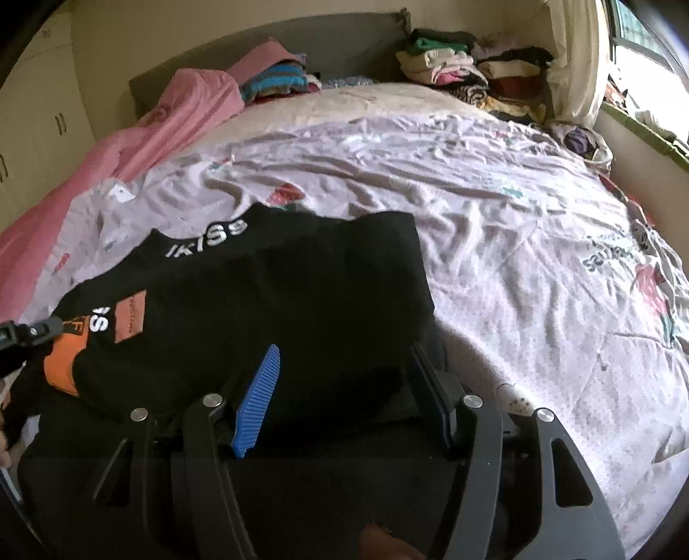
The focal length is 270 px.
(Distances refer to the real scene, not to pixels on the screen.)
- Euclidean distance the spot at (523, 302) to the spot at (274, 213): 230 mm.
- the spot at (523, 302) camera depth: 164 mm.
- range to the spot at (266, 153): 432 mm.
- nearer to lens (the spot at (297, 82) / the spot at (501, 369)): The spot at (501, 369).
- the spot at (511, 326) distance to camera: 153 mm.
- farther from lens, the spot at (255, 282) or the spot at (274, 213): The spot at (274, 213).
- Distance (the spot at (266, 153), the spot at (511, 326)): 463 mm.
